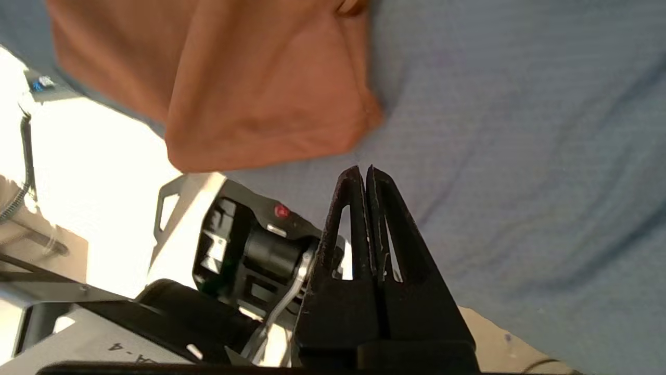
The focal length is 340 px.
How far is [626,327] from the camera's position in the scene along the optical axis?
0.233 metres

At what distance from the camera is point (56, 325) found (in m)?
0.355

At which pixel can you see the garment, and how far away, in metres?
(250, 78), 0.255 metres

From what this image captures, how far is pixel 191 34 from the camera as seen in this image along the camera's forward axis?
0.227 meters

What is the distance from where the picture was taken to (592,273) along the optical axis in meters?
0.232

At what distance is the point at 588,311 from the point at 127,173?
1241mm

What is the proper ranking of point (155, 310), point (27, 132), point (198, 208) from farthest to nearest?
point (27, 132), point (198, 208), point (155, 310)

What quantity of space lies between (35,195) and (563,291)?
163.9cm

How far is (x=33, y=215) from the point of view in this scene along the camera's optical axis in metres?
1.282

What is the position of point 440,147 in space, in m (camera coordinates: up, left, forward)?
(0.029, -0.077, 0.236)

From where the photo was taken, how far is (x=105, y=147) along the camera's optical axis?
3.617ft

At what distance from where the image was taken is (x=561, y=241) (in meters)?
0.231

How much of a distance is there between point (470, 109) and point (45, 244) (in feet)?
5.460

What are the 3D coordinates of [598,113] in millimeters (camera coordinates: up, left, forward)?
(46, -164, 201)

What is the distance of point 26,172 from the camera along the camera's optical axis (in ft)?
4.011

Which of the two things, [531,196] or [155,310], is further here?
[155,310]

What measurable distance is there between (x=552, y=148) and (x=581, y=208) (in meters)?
0.046

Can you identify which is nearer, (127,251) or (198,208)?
(198,208)
